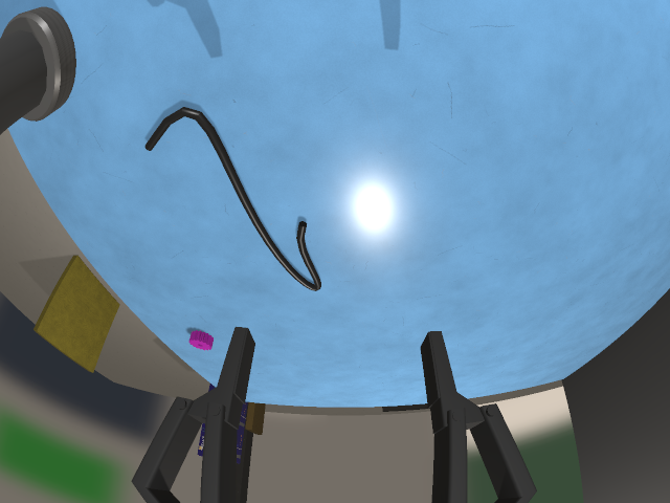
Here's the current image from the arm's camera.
the surface at x=124, y=11 vs the gear seen at x=201, y=340 nearer camera	surface at x=124, y=11
distance between the gear seen at x=201, y=340 and the surface at x=578, y=152 (centimeters)	47.8
larger camera distance the surface at x=471, y=314 or the surface at x=233, y=119	surface at x=471, y=314
measured depth of the surface at x=168, y=248 (centimeters)	25.7
lens-to-surface at x=382, y=30 distance (centimeters)	12.6
